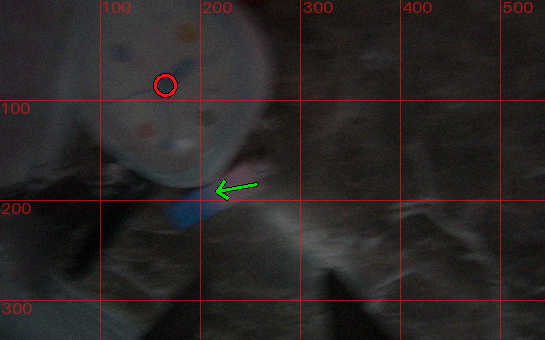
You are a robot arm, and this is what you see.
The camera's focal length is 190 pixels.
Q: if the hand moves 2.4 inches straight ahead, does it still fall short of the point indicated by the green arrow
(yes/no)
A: No.
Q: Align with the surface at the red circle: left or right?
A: For the surface at the red circle, it's left.
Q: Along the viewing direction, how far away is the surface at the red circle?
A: The surface at the red circle sits about 3.8 inches away.
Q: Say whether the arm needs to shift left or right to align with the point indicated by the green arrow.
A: It's left for the point indicated by the green arrow.
